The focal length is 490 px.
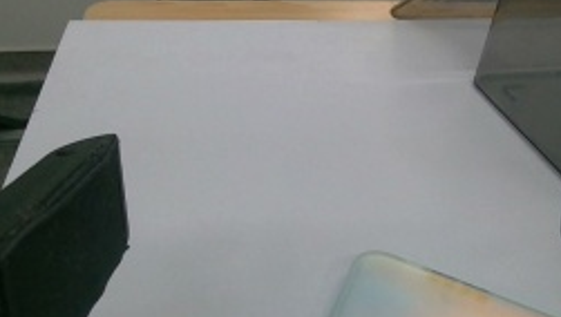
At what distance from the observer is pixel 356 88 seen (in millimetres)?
332

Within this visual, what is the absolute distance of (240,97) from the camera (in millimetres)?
313

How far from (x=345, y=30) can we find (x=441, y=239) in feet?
0.745

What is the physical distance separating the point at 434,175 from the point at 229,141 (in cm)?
11.6

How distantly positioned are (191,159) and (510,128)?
20.2cm

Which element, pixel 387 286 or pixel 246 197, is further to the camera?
pixel 246 197

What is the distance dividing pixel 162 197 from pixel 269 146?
6.8 cm

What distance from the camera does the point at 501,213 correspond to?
0.247 meters

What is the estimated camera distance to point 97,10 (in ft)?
1.482

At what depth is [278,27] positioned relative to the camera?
15.68 inches

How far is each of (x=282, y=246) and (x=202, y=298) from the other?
43mm

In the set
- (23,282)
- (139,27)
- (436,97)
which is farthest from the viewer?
(139,27)

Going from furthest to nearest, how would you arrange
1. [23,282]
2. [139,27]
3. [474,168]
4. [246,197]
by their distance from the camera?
[139,27], [474,168], [246,197], [23,282]

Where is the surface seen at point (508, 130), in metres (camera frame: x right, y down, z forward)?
(0.145, -0.018, 0.304)

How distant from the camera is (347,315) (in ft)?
0.647

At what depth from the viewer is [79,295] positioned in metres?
0.077

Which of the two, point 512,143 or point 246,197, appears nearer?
point 246,197

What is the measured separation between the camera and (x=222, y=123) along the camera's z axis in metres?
0.290

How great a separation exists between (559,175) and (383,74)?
0.438ft

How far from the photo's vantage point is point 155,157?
0.862 feet

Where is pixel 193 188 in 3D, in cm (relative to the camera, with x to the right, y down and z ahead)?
(-4.3, 1.5, 24.6)

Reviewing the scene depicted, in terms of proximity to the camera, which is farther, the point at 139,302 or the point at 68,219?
the point at 139,302

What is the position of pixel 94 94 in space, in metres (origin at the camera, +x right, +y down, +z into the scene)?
(-0.116, -0.040, 0.303)
